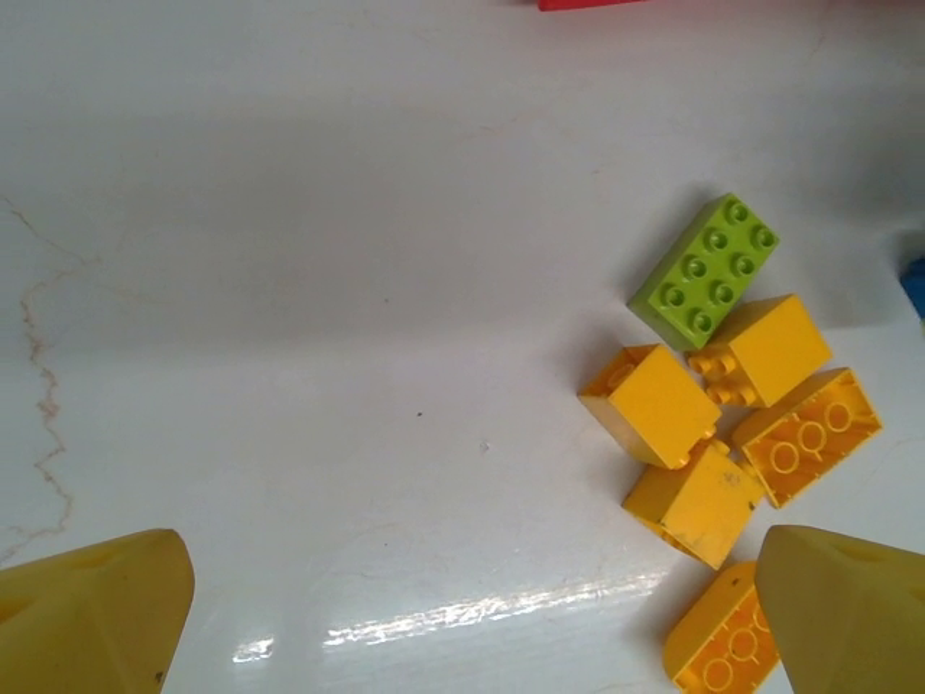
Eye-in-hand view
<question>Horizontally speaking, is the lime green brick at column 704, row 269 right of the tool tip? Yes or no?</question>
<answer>yes</answer>
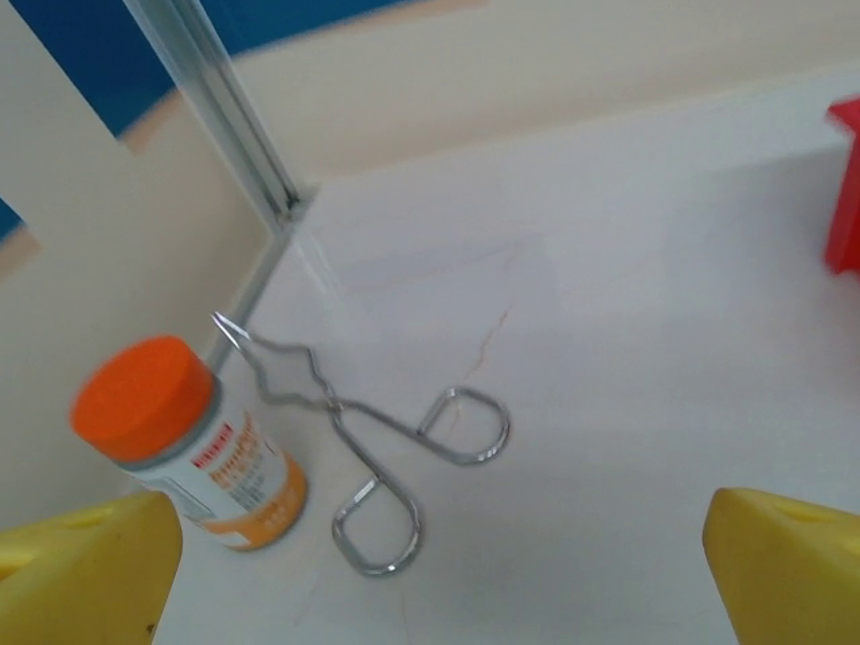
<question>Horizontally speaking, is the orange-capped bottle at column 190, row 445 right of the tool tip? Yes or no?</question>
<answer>no</answer>
